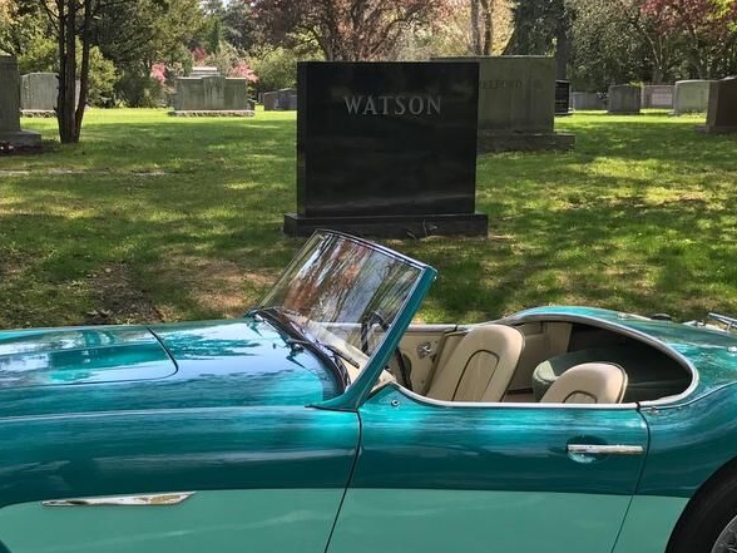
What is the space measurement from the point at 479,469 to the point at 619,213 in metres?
8.63

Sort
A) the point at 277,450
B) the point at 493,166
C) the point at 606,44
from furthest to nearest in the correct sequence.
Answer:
1. the point at 606,44
2. the point at 493,166
3. the point at 277,450

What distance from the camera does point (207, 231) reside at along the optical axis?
9.99 meters

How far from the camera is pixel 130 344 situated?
12.2 ft

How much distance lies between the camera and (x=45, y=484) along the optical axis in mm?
2719

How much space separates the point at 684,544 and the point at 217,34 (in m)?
79.7

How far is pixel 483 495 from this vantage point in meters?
3.08

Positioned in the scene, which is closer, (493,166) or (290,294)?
(290,294)

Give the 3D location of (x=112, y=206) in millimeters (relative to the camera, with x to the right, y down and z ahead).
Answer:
(-2546, -696, 11010)

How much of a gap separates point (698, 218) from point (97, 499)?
9.34 meters

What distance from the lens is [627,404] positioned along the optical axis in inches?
133

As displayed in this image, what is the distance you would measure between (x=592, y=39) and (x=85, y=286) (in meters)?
41.6

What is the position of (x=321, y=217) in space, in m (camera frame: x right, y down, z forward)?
(-0.42, -0.51, 9.84)

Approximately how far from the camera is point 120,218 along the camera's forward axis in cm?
1032

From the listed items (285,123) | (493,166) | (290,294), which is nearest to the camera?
(290,294)

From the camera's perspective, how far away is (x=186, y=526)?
9.23 feet

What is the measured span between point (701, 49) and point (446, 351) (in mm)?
40254

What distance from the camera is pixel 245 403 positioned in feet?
9.96

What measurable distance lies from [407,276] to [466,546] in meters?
0.83

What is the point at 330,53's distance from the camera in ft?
137

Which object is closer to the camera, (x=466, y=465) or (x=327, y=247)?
(x=466, y=465)

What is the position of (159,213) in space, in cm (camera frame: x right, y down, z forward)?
(-201, -60, 1067)

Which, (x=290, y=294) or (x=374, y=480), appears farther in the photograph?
(x=290, y=294)
